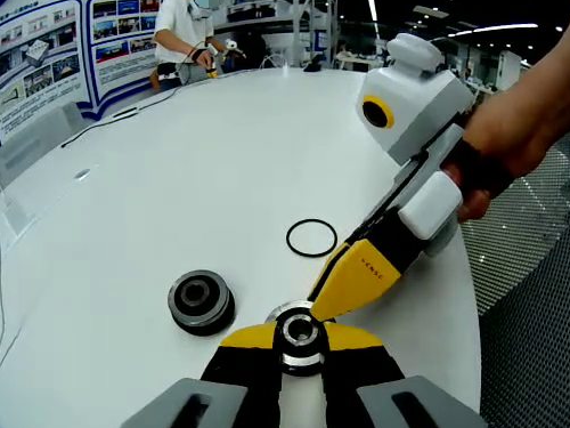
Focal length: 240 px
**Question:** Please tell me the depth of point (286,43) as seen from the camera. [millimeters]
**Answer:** 2160 millimeters.

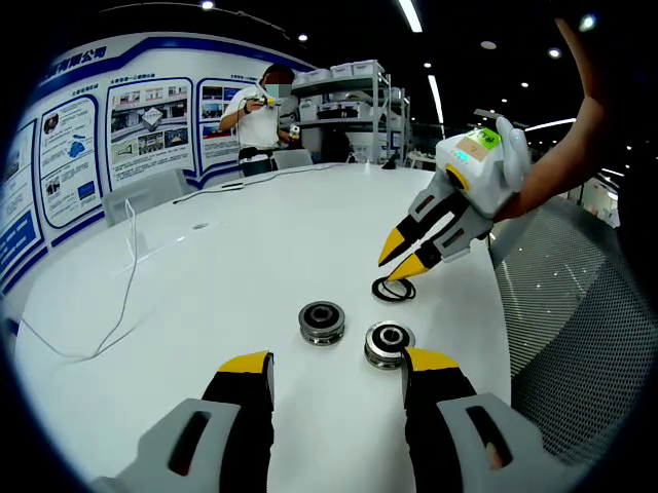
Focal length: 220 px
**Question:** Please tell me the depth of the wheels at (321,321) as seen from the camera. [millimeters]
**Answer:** 180 millimeters.

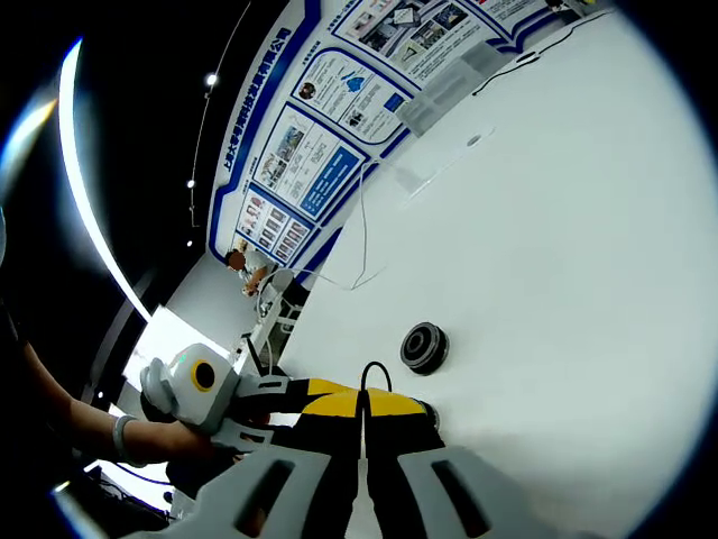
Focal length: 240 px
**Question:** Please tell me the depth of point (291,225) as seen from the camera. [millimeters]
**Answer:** 3002 millimeters.

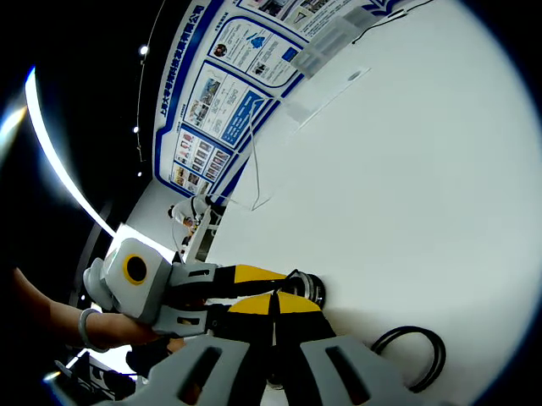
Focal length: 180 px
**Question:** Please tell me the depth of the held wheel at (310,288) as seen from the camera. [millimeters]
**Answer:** 124 millimeters.

